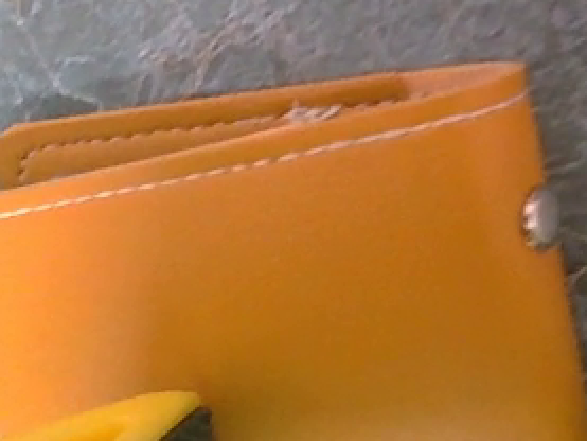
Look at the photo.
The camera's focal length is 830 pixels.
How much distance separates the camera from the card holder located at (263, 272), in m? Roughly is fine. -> 0.09 m
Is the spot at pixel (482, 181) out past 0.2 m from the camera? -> no
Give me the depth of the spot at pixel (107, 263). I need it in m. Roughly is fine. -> 0.10 m
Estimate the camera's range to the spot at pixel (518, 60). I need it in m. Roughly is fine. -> 0.09 m
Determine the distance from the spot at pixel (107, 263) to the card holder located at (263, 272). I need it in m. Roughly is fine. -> 0.02 m
